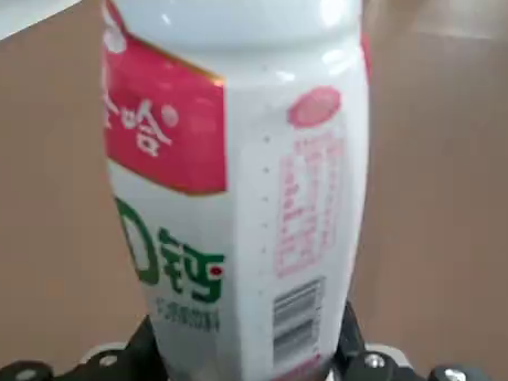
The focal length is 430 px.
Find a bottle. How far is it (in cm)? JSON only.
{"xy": [235, 73], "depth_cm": 6.4}
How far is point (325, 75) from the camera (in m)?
0.069
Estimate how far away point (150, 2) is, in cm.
6.4
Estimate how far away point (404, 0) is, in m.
0.599
